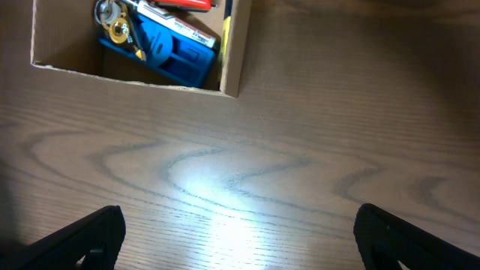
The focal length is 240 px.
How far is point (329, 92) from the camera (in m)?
0.299
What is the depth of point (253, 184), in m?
0.321
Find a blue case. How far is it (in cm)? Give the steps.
Location: (181, 58)
Edge pixels: (148, 66), (167, 28)
Apparent span = √((167 − 148)² + (66 − 28)²) = 42 px
True span ≈ 4.9 cm
Distance from the camera = focal length × true span / apparent span = 240 × 4.9 / 42 = 28.0 cm
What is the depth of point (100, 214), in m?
0.084
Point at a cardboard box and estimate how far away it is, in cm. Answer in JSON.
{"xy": [67, 51], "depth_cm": 26.4}
